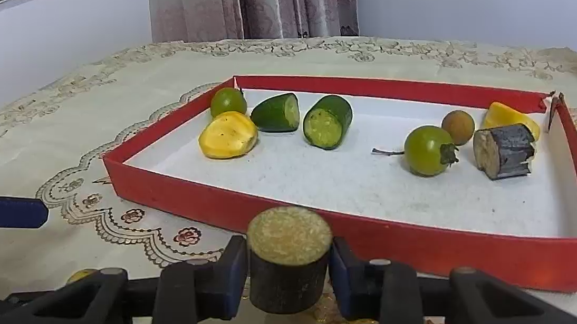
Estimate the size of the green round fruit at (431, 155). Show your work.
Real size ≈ 3.4 cm
Edge pixels: (417, 127), (440, 172)
Size in pixels = √((440 - 417)² + (172 - 127)²) = 51 px
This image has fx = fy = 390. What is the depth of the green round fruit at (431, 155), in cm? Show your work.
Depth = focal length · real size / size in pixels = 390 · 3.4 / 51 = 26.0 cm
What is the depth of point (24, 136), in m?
0.438
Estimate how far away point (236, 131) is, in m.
0.307
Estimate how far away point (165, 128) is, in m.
0.326
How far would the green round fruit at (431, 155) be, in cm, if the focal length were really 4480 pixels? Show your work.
Depth = focal length · real size / size in pixels = 4480 · 3.4 / 51 = 298.7 cm
